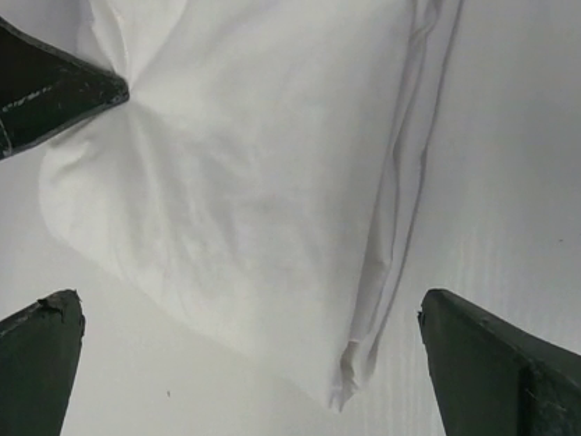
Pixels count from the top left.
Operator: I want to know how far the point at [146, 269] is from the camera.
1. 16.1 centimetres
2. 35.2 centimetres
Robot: 2
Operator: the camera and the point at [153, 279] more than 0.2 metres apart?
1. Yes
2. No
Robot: 1
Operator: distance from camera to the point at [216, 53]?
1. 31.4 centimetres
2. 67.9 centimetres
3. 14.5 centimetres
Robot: 1
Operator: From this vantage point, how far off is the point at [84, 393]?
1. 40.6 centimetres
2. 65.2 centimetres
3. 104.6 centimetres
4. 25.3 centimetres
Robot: 1
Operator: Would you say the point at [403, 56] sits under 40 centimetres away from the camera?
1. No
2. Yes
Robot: 2
